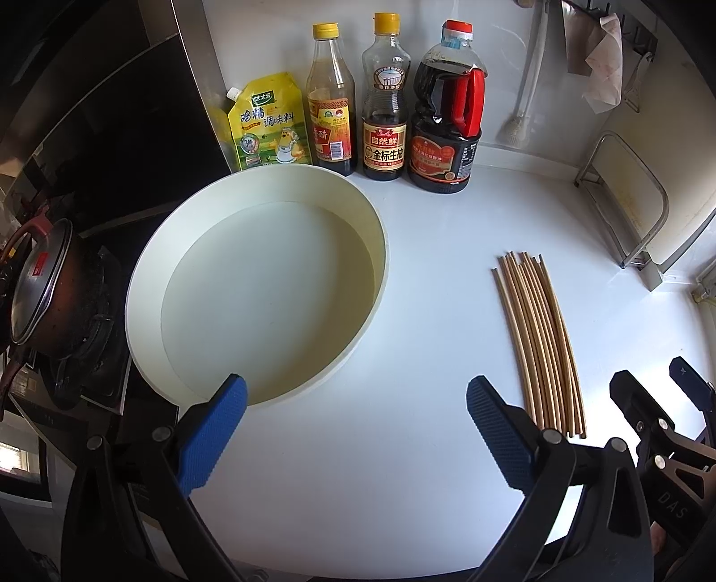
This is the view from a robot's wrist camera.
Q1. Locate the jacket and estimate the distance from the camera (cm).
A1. No jacket visible.

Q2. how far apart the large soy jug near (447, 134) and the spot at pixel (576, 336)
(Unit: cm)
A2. 30.6 centimetres.

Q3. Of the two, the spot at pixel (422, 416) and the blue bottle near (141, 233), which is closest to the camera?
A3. Not in view.

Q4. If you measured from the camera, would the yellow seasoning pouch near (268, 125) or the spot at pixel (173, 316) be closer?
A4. The spot at pixel (173, 316).

